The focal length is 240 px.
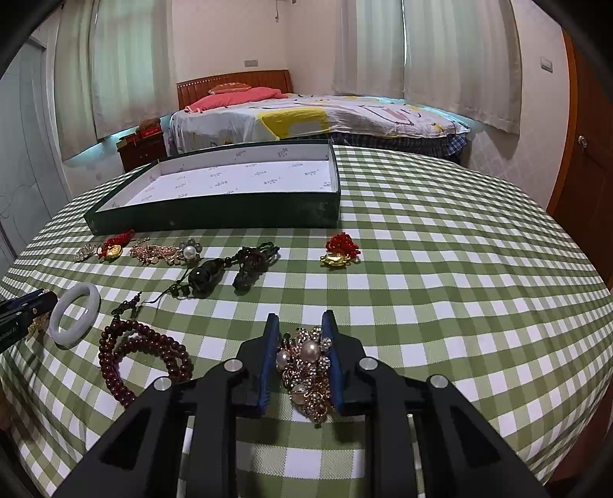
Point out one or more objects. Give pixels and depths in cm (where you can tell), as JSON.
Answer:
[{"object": "dark red bead bracelet", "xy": [142, 353]}, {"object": "bed", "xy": [307, 119], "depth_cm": 57.5}]

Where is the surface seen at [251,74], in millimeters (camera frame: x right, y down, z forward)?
(-541, -2154, 2003)

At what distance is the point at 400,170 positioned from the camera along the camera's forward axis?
33.5cm

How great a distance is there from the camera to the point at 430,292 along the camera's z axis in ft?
0.479

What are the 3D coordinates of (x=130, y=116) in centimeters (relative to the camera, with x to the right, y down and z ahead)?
(-165.3, -143.7, 151.3)

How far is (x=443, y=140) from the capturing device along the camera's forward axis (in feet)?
3.227

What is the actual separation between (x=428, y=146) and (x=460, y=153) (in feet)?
1.757

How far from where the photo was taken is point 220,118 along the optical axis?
2.294 feet

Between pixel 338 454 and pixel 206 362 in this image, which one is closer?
pixel 338 454

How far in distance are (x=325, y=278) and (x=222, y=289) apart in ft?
0.240

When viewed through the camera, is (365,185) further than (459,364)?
Yes

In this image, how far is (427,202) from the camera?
251mm

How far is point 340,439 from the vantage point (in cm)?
8.3

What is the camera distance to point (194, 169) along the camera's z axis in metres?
0.379

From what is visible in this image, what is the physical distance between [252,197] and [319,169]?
0.171 metres

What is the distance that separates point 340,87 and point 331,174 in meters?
2.139

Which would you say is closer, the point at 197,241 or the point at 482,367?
the point at 482,367

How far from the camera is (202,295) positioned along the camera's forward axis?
15.5cm
